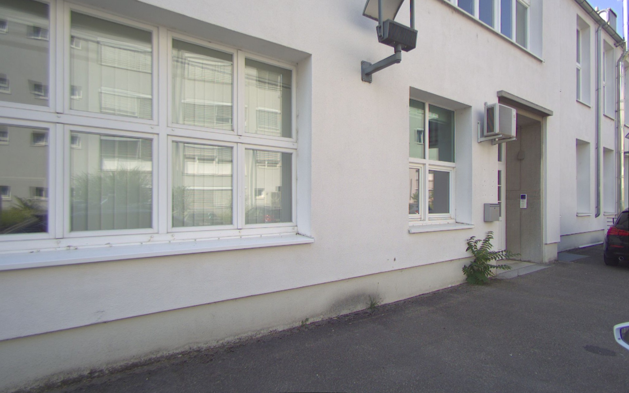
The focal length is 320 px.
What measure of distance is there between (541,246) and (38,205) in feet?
30.7

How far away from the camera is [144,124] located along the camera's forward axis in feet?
10.3

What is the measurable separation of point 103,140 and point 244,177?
5.02 feet

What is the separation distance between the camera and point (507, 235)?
8272 millimetres

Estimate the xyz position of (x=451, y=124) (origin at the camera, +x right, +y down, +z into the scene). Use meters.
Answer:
(2.52, -1.34, 6.06)

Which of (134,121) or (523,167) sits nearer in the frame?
(134,121)

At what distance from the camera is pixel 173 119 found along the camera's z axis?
3.58 meters

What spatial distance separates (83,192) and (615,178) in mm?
17089

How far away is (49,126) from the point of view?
2708mm

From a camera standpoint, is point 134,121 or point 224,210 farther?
point 224,210

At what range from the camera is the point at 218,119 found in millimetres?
3873

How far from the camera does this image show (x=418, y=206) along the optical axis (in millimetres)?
5607

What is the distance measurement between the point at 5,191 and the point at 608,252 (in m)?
16.3

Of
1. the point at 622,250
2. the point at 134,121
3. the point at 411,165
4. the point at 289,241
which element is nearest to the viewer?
the point at 134,121

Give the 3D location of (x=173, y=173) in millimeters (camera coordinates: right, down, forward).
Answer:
(-1593, -269, 3585)

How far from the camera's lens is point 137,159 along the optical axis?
3359mm

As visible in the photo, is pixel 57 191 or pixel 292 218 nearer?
pixel 57 191

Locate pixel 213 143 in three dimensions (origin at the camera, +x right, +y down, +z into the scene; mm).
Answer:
(-1127, -580, 3523)

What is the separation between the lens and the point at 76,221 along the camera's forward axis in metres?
3.07

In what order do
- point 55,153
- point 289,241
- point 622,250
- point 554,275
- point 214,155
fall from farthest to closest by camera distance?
point 622,250 > point 554,275 > point 214,155 > point 289,241 > point 55,153

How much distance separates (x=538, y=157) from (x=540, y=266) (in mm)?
2503

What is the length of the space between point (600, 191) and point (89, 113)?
16982 millimetres

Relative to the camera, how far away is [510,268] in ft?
22.8
